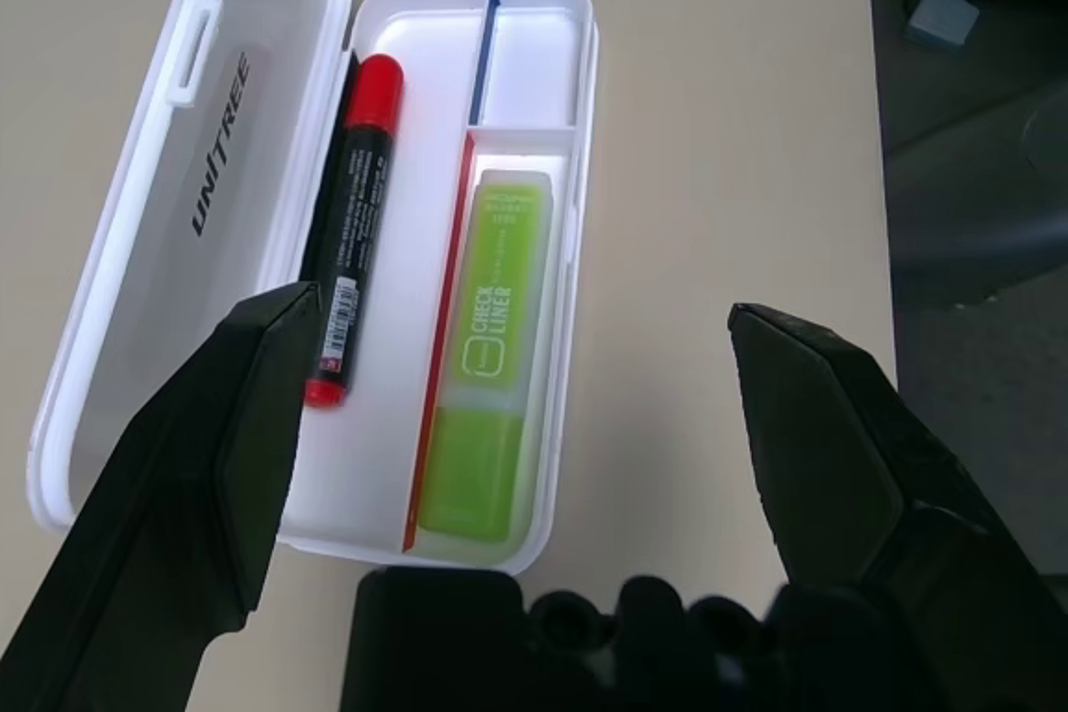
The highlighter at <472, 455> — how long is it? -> 11 centimetres
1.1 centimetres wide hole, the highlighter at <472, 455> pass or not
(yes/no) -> No
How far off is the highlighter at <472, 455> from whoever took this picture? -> 20 centimetres
